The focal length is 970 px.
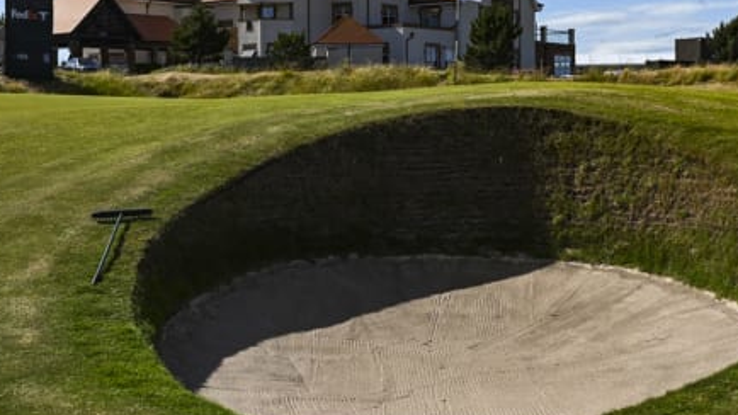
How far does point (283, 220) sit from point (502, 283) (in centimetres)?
407

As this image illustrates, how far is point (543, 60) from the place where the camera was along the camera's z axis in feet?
248

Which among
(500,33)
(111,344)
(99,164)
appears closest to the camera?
(111,344)

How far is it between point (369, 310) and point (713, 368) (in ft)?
18.9

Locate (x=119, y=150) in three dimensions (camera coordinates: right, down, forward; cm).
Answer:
(-477, -111, 1876)

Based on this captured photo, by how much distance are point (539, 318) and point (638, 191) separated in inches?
139

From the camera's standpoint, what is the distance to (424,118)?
64.4 ft

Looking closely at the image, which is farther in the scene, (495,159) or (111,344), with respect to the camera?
(495,159)

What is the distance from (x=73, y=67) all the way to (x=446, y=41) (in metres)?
27.3

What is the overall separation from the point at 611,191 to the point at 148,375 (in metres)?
10.6

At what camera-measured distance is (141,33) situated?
76.1m

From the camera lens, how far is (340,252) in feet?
59.0

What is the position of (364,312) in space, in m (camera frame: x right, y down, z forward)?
(-0.06, 1.70, 16.15)

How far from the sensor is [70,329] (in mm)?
11210

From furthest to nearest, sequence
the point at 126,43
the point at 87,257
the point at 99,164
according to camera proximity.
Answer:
the point at 126,43
the point at 99,164
the point at 87,257

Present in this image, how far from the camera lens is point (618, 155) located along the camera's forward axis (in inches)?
723

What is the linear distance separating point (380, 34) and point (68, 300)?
60.5m

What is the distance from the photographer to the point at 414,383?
13.2 metres

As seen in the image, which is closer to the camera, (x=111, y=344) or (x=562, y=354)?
(x=111, y=344)

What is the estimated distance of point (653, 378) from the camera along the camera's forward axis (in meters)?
12.6

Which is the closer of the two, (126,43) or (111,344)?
(111,344)

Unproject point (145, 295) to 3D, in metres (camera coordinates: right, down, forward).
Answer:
(-3.01, 1.17, 13.32)

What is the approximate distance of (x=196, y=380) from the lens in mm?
12363
